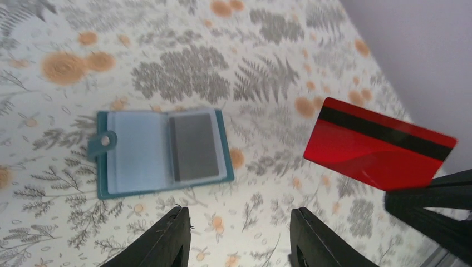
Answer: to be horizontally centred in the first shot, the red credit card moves left.
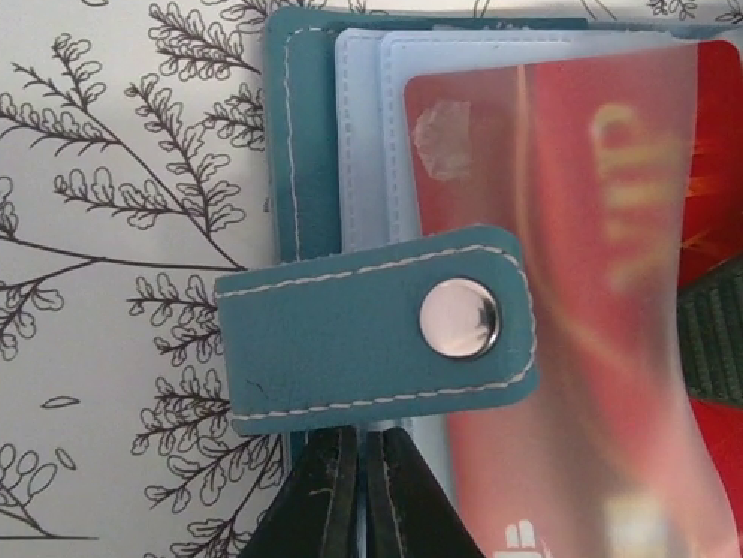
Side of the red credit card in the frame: right.
